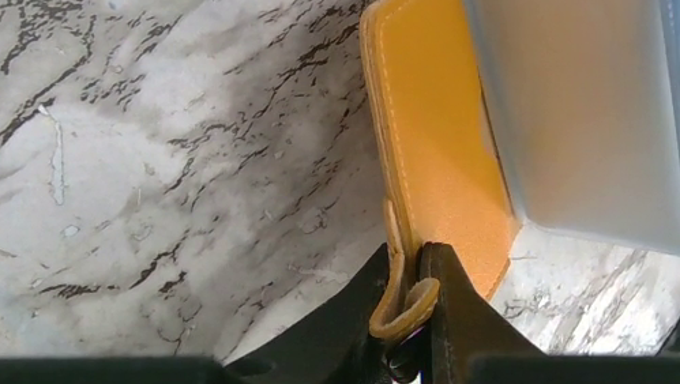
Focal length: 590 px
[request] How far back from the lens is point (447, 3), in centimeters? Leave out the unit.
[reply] 14.6
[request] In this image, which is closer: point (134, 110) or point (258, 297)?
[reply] point (134, 110)
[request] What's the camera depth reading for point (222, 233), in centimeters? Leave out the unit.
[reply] 15.2
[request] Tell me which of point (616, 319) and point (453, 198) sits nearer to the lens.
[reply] point (453, 198)
